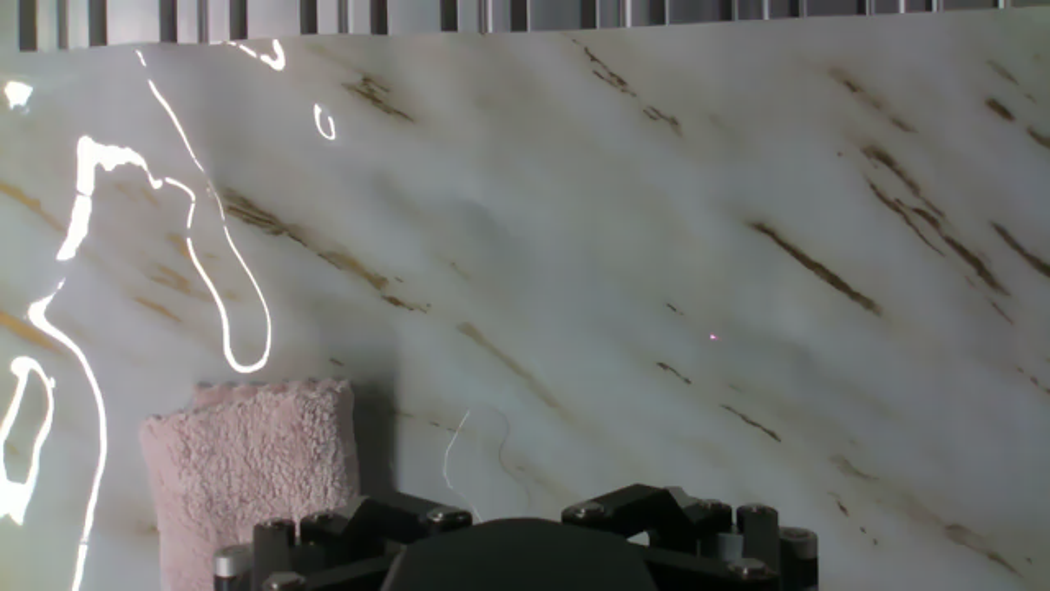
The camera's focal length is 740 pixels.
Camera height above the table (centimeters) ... 42
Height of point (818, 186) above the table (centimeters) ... 0
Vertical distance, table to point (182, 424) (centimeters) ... 4
